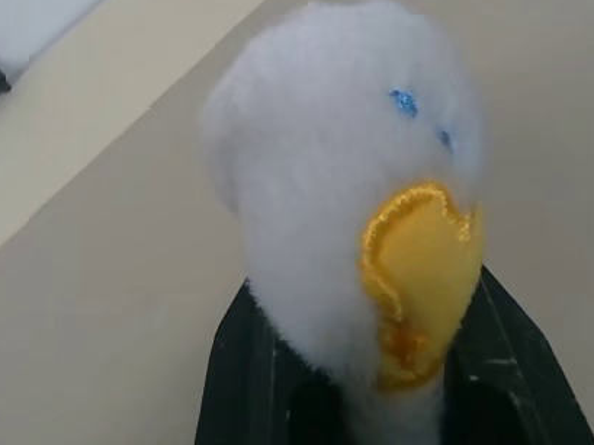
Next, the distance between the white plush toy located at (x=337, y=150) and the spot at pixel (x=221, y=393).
Roughly 0.029m.
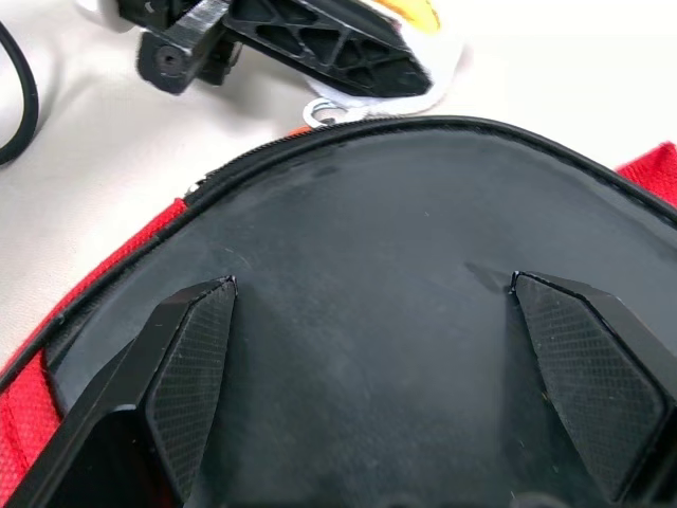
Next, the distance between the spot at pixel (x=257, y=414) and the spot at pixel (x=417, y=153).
Roughly 0.086m.
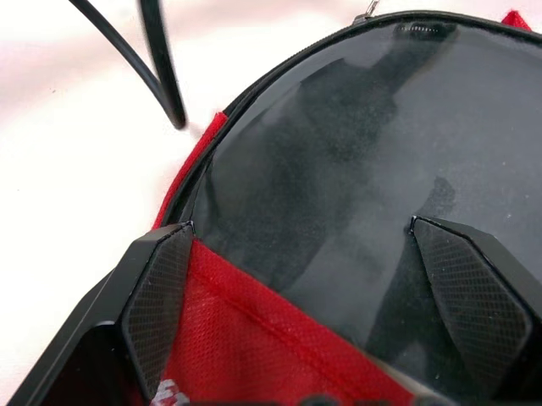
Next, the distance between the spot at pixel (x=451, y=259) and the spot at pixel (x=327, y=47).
Roughly 0.100m.
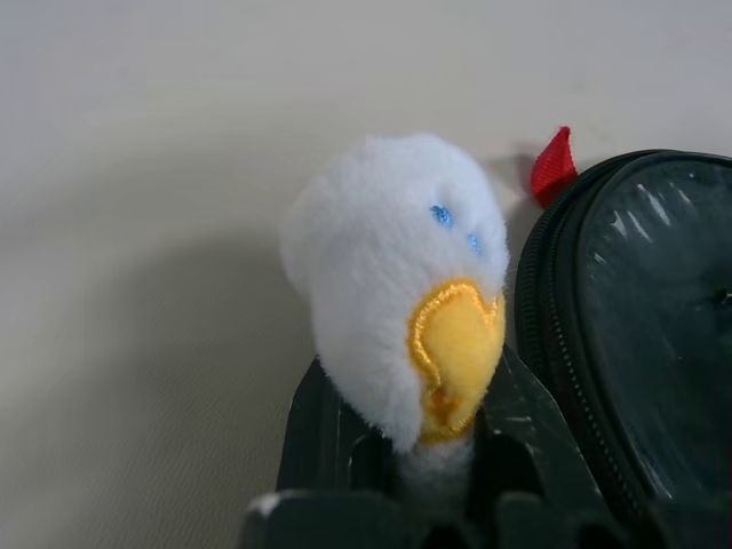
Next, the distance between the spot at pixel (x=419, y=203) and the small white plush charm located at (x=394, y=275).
Roughly 0.012m.
